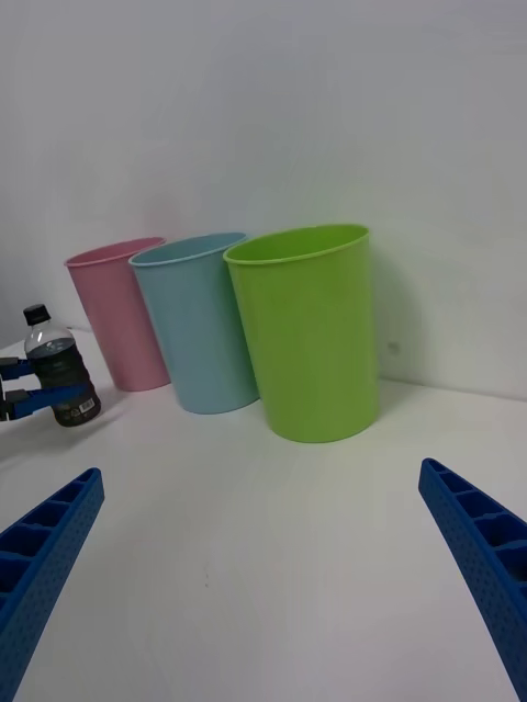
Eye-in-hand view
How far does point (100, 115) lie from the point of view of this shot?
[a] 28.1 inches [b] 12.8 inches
a
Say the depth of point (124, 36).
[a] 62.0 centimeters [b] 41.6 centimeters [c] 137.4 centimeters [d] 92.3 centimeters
a
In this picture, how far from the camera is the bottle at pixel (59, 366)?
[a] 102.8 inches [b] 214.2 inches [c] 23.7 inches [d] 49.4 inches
c
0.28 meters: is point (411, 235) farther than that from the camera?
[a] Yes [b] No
a
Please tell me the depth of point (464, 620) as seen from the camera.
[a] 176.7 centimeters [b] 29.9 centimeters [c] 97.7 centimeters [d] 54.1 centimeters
b
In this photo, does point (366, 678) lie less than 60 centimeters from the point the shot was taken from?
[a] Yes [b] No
a
